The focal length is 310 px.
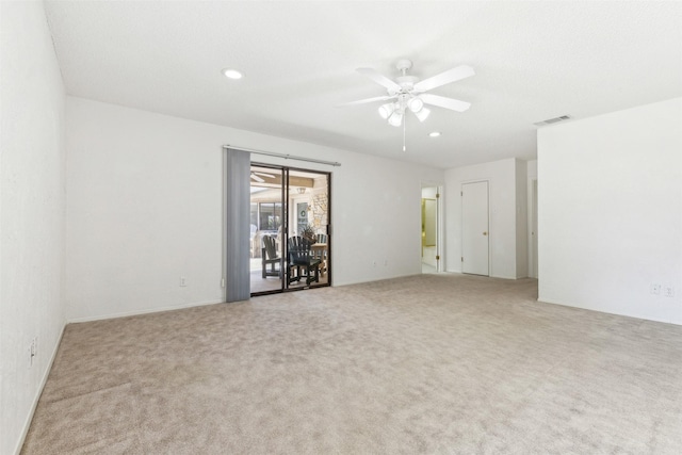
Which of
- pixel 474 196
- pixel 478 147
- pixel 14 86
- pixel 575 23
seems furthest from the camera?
pixel 474 196

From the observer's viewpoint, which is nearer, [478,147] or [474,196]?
[478,147]

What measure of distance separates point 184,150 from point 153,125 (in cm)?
44

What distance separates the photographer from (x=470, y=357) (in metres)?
2.53

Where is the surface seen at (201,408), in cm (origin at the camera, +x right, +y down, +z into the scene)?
(-81, 106, 181)

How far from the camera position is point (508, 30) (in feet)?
7.29

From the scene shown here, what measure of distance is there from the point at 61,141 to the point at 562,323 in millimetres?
5492

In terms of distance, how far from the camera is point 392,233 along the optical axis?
6.51 meters

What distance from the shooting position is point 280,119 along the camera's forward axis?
414cm

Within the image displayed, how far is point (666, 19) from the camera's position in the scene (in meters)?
2.10

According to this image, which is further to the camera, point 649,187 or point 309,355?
point 649,187

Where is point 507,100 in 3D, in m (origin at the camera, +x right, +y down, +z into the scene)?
(1.86, -1.42, 3.47)

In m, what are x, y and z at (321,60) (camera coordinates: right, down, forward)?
(-0.17, -1.42, 2.64)

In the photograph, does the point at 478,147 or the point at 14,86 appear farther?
the point at 478,147

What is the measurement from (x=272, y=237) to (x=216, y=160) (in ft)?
4.99

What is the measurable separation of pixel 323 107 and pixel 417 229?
4077 mm

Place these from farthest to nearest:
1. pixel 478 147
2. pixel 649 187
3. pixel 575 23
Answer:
pixel 478 147 > pixel 649 187 > pixel 575 23

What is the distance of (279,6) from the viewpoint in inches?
79.1

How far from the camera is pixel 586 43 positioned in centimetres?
237

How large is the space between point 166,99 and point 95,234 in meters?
1.73

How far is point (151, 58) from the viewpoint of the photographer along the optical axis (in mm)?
2637

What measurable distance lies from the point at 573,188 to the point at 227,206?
4712 millimetres

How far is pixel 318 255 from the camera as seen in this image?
19.3 feet
